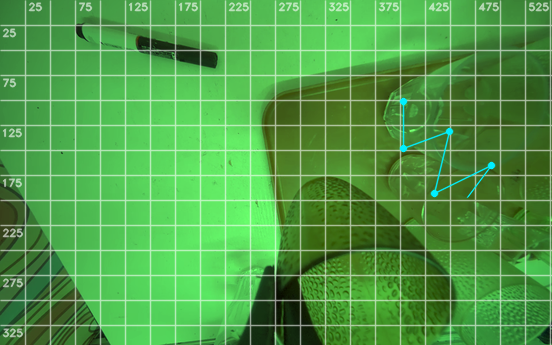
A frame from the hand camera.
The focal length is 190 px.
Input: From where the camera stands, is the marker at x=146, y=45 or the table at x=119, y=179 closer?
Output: The marker.
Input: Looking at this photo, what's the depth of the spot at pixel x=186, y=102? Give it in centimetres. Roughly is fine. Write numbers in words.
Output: Twenty-three centimetres.
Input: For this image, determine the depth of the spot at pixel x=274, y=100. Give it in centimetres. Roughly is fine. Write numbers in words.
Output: Twenty-two centimetres.
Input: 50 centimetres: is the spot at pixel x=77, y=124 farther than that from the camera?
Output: Nope.
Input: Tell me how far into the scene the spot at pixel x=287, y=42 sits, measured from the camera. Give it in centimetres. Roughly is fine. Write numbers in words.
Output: Twenty-one centimetres.
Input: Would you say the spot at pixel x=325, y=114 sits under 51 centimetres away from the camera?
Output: Yep.
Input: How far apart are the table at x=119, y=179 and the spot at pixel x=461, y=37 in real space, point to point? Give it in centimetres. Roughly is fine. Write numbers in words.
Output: Forty-four centimetres.
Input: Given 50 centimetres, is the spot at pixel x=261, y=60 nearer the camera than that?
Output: Yep.
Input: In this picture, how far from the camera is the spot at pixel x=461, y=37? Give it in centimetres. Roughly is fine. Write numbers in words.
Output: Twenty-one centimetres.
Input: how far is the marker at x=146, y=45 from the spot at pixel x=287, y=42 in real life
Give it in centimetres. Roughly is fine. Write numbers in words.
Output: Fifteen centimetres.
